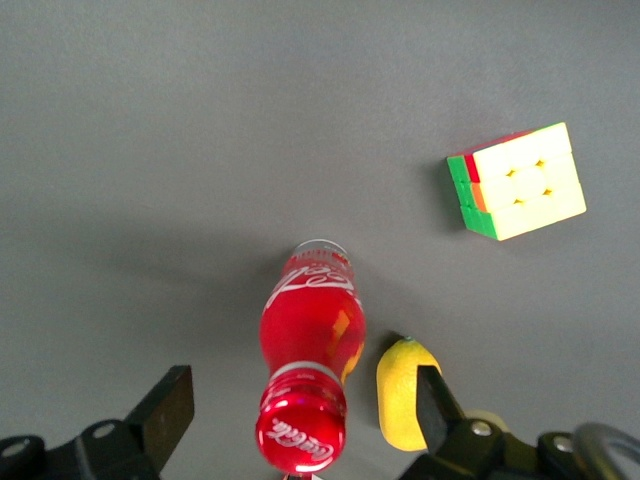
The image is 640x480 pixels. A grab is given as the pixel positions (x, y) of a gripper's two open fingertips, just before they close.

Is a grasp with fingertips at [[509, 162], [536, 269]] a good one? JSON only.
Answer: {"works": false, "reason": "finger_hits_object"}

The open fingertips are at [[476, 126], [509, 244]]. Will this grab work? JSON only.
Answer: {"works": true}

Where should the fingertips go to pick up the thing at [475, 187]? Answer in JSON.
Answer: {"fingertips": [[490, 119], [517, 242]]}

